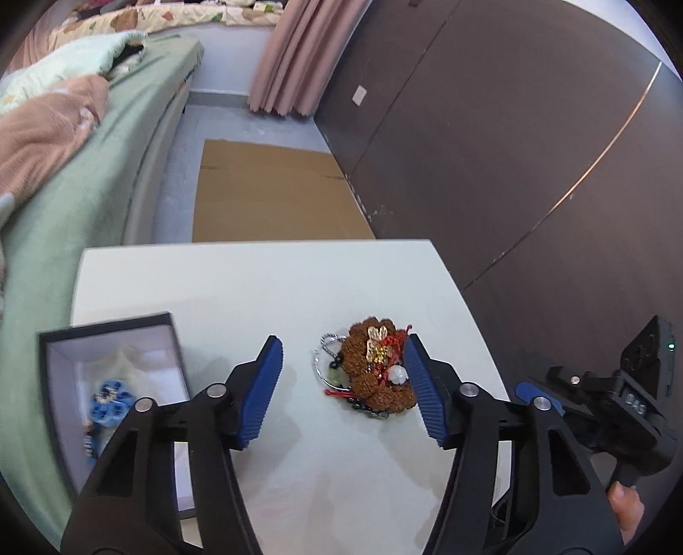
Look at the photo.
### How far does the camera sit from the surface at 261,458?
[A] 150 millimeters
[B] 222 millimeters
[A]

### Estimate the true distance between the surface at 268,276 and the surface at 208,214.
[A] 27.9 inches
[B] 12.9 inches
[A]

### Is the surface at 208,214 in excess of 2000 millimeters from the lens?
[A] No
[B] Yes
[A]

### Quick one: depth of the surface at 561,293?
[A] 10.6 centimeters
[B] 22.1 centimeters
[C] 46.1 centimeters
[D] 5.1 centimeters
[C]

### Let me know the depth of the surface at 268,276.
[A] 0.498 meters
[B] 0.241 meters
[B]

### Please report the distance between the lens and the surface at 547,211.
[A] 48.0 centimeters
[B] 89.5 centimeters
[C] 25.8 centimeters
[A]

